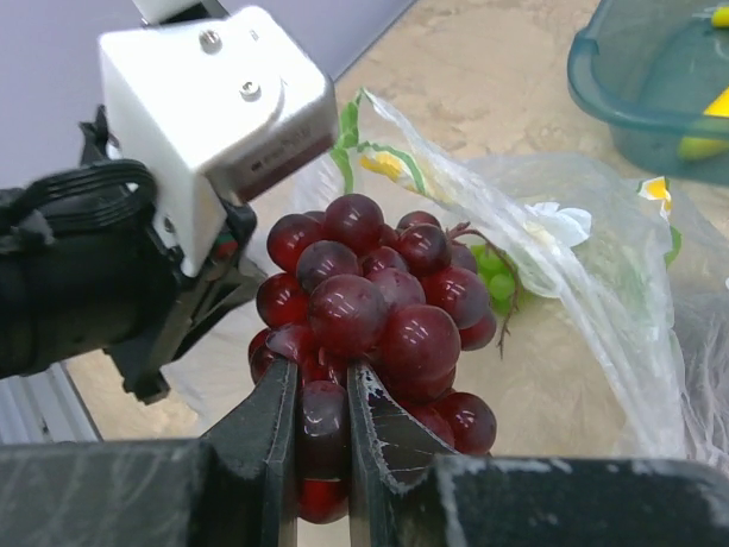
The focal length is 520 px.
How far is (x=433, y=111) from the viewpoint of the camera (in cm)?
53.6

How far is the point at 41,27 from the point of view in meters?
0.45

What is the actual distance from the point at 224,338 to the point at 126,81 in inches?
14.72

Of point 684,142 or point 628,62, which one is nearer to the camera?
point 684,142

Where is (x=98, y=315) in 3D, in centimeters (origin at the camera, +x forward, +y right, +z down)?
(16.6, -8.9, 1.4)

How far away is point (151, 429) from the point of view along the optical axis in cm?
45.8

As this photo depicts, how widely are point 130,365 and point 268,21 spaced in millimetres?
138

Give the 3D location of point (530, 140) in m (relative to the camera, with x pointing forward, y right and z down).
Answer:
(0.468, 0.147, -0.117)

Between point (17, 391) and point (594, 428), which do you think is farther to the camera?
point (17, 391)

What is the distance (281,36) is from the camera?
5.42 inches

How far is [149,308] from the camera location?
7.09 inches

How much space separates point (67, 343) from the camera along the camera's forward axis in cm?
16.3

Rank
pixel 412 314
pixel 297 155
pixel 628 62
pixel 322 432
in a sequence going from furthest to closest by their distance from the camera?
pixel 628 62, pixel 297 155, pixel 412 314, pixel 322 432

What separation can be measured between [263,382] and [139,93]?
0.264ft

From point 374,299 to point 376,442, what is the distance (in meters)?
0.05

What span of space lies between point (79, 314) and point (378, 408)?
11.4 cm

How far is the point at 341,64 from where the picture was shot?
0.70 m

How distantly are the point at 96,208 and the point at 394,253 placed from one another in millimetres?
100

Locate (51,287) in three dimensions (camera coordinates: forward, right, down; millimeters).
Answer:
(152, -96, 4)

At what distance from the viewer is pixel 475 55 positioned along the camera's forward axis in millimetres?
560

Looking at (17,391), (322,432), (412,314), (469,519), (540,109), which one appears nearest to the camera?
(469,519)

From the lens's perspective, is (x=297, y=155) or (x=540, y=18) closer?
(x=297, y=155)

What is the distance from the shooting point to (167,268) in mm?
168
